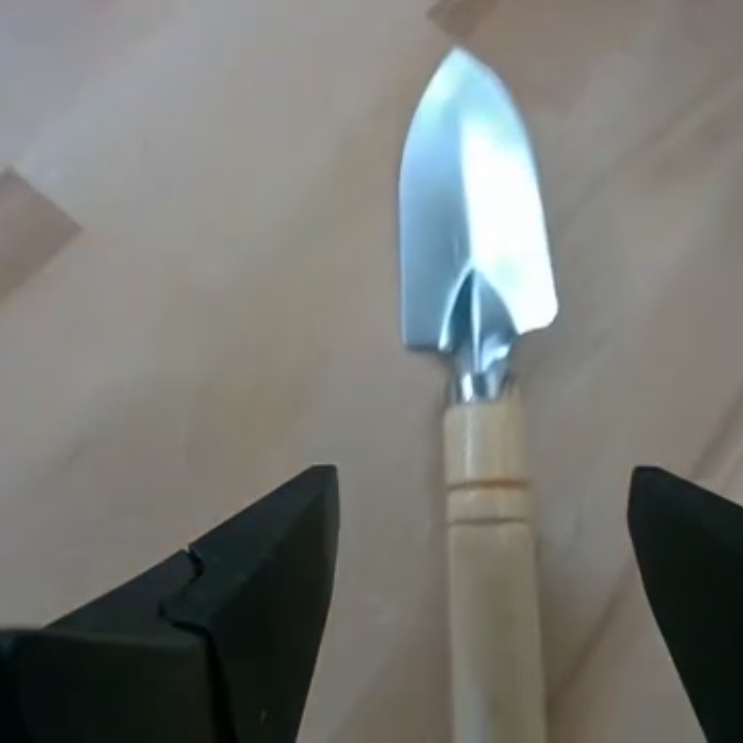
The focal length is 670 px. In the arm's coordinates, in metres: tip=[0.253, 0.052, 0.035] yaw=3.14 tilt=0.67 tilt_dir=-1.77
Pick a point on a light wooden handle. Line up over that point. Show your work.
Light wooden handle: pixel (483, 558)
Going straight down, the gripper lands at: (462, 509)
Gap right in the image ≈ 0.004 m
Gap up in the image ≈ -0.009 m
Image right, in the arm's axes = (cos(yaw), sin(yaw)) = (cos(3.14), sin(3.14)) = (-1.000, 0.002)
Image up, in the arm's axes = (-sin(yaw), cos(yaw)) = (-0.002, -1.000)
Move = gap right × image right + gap up × image up = 0.004 × (-1.000, 0.002) + (-0.009) × (-0.002, -1.000) = (-0.004, 0.009) m
Target = tip + move = (0.253, 0.052) + (-0.004, 0.009) = (0.249, 0.061) m
Distance to move = √((-0.004)² + 0.009²) = 0.010 m
Lined up to begin with (within 0.02 m)? 0.010 < 0.02, so yes
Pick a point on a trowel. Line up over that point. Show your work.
Trowel: pixel (477, 228)
Going straight down, the gripper lands at: (462, 509)
Gap right in the image ≈ 0.004 m
Gap up in the image ≈ 0.060 m
Image right, in the arm's axes = (cos(yaw), sin(yaw)) = (cos(3.14), sin(3.14)) = (-1.000, 0.002)
Image up, in the arm's axes = (-sin(yaw), cos(yaw)) = (-0.002, -1.000)
Move = gap right × image right + gap up × image up = 0.004 × (-1.000, 0.002) + 0.060 × (-0.002, -1.000) = (-0.004, -0.060) m
Target = tip + move = (0.253, 0.052) + (-0.004, -0.060) = (0.249, -0.008) m
Distance to move = √((-0.004)² + (-0.060)²) = 0.060 m
Lined up to begin with (within 0.02 m)? 0.060 ≥ 0.02, so no
